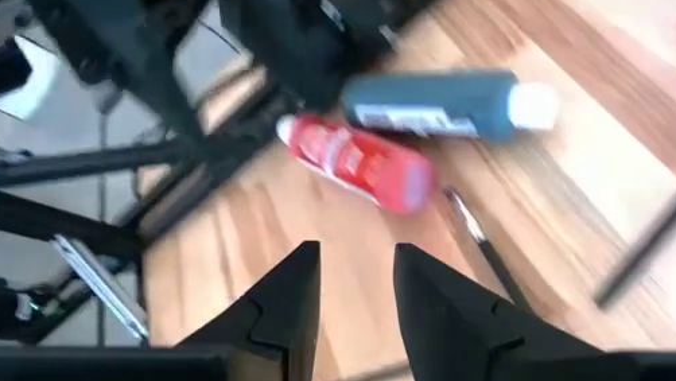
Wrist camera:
### Let me know the depth of the white cap seen at 535,107.
29.5 cm.

### i need the depth for the point at 582,178
29.4 cm.

### So how far away from us is the point at 548,18 in this picture?
34.6 cm.

### Given the point at 173,174 and the point at 574,86, return the one closer to the camera.
The point at 574,86.

### Determine the distance from the point at 548,18 to the white cap seen at 535,107.
10.0 cm.

### depth from camera for the point at 560,137
31.0 cm.

### How far into the scene is the point at 20,142, counting from the camera?
378.1 cm.

